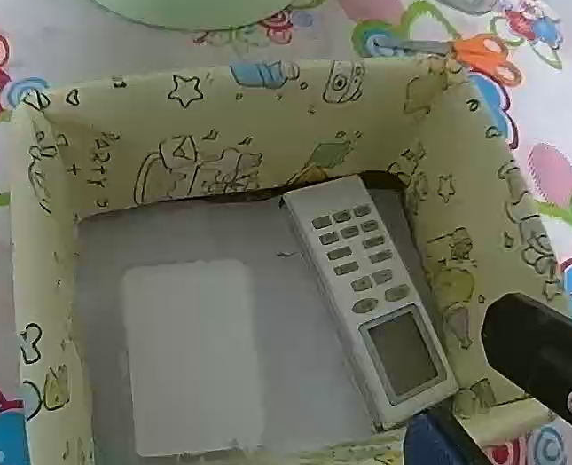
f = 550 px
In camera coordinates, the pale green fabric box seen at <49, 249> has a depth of seventeen centimetres.
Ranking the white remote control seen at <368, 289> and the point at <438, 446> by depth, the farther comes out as the white remote control seen at <368, 289>.
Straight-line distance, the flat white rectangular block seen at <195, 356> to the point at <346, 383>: eight centimetres.
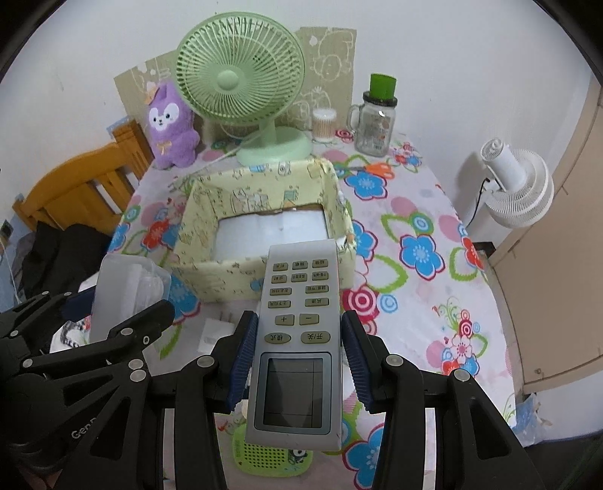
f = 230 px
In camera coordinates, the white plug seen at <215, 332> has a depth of twenty-five centimetres.
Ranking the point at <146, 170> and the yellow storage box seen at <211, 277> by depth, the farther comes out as the point at <146, 170>.
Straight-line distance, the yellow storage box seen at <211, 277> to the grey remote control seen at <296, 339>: sixteen centimetres.
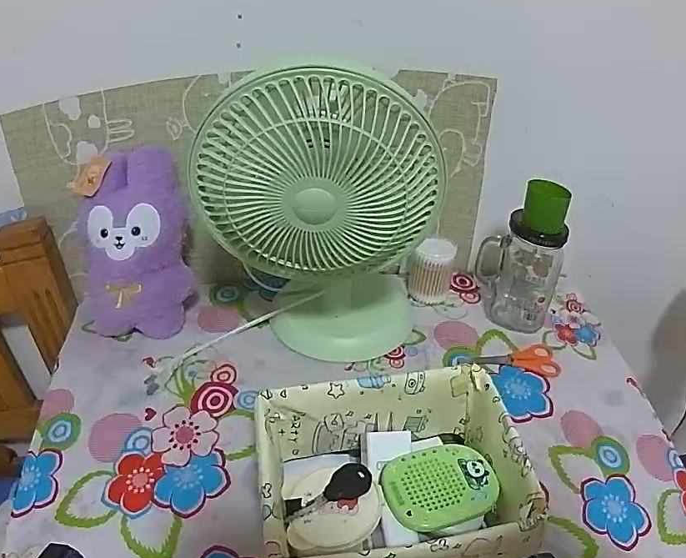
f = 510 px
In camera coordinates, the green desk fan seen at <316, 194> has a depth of forty centimetres.
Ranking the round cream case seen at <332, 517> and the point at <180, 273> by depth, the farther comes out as the point at <180, 273>.
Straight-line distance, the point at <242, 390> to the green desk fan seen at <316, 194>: twenty-four centimetres.
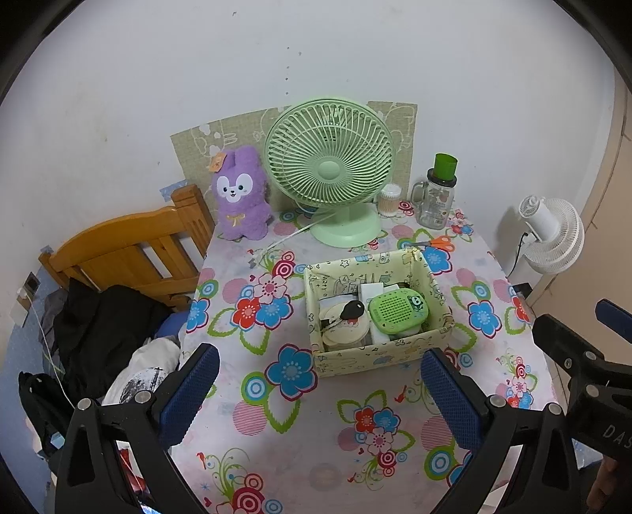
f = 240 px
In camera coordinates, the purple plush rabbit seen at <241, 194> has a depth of fifty centimetres.
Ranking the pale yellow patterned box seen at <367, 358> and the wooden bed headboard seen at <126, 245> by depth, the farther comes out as the wooden bed headboard.
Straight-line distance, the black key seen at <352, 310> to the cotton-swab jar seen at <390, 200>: thirty-three centimetres.
